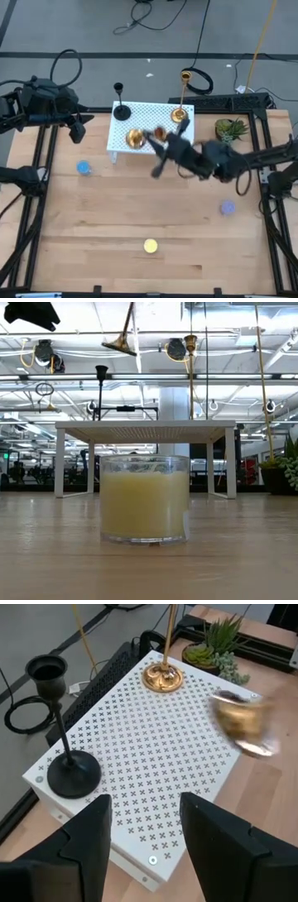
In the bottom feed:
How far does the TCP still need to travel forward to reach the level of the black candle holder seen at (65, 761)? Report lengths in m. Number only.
0.217
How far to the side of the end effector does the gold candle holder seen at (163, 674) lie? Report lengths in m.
0.061 to the right
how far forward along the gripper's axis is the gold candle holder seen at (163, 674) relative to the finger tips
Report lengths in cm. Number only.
35.0
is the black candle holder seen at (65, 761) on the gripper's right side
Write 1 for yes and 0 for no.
0
